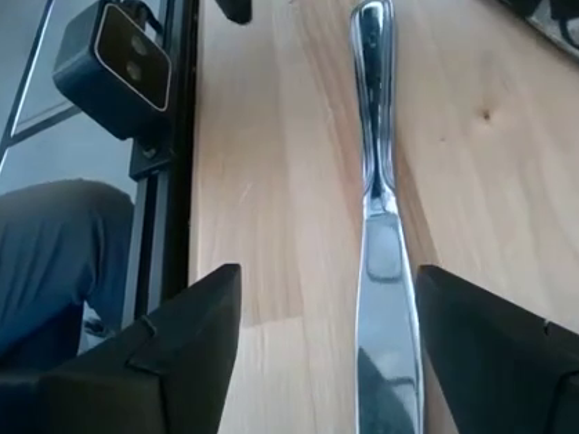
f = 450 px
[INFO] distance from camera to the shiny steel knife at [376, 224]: 150mm
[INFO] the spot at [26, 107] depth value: 2177mm
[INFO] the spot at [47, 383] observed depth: 36mm
